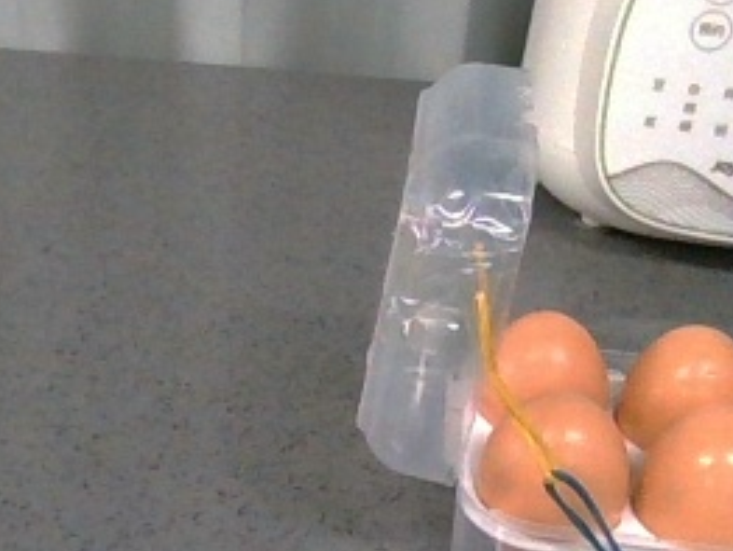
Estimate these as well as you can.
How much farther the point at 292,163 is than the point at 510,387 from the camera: 12.0 inches.
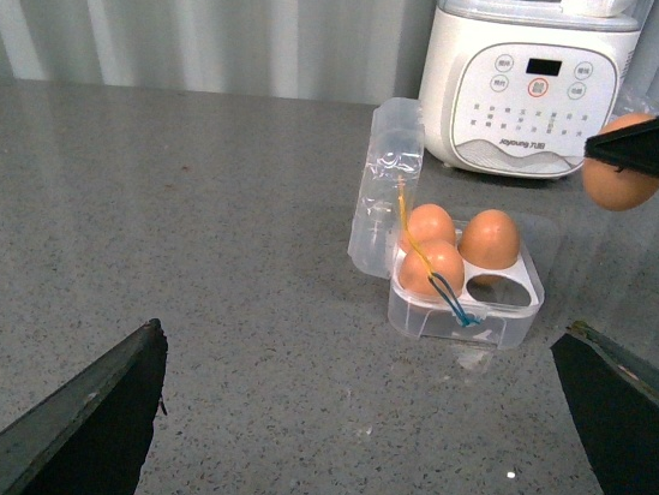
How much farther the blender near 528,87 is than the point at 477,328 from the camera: 6.1 inches.
